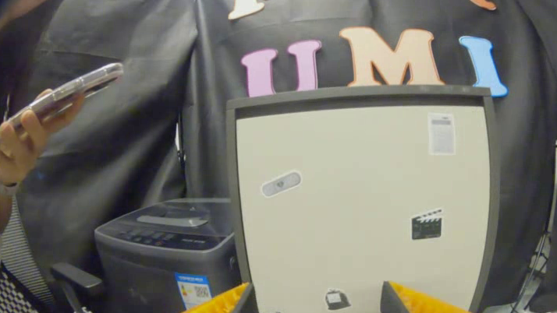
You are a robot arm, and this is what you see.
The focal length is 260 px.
Where in the image do you see the washer, and how far from the camera (in metres)? -> (167, 256), 0.332 m
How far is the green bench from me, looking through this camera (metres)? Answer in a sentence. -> I don't see the green bench anywhere in the frame.
